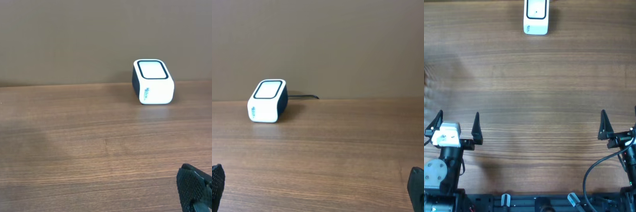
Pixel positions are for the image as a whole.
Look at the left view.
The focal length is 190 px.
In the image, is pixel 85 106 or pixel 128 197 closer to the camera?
pixel 128 197

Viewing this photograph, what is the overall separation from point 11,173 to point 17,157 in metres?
0.038

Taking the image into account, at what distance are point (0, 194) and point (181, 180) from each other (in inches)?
10.86

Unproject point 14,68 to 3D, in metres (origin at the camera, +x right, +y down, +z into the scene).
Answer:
(-0.283, -0.117, 0.562)

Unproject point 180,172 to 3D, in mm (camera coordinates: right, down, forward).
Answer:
(36, 32, 97)

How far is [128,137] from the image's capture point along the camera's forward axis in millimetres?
403

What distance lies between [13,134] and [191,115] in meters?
0.418

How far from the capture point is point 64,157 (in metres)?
0.342

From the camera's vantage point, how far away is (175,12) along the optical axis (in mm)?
569

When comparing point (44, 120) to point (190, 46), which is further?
point (190, 46)

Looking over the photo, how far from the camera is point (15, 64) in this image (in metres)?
0.557

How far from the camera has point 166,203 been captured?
281mm

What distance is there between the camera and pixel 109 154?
0.358 metres

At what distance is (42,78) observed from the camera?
596mm

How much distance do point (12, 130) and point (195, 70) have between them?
0.604 metres

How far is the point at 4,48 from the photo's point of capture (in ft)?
1.728

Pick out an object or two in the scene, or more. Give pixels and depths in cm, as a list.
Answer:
- scanner (153,82): 50.6 cm
